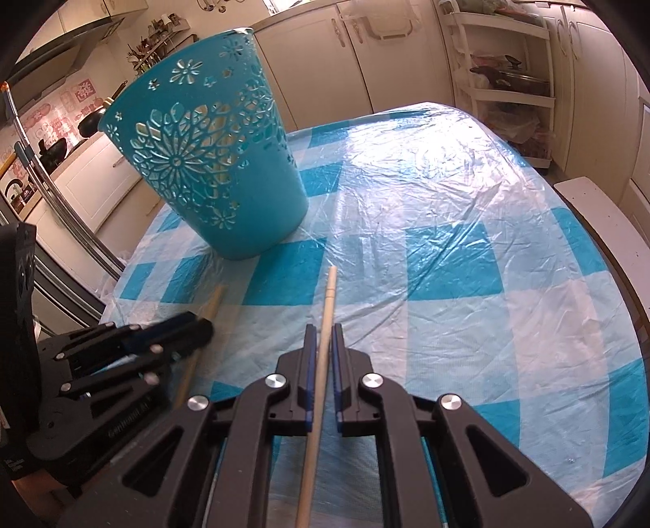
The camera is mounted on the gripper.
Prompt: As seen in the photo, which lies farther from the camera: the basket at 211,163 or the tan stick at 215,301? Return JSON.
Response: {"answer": "tan stick"}

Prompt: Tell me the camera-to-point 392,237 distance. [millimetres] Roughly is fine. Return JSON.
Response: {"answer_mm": 161}

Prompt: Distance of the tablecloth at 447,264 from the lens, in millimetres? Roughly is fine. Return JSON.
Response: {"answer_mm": 134}

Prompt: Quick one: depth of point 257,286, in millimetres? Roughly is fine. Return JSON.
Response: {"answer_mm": 176}

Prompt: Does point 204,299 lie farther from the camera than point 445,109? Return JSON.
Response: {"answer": false}

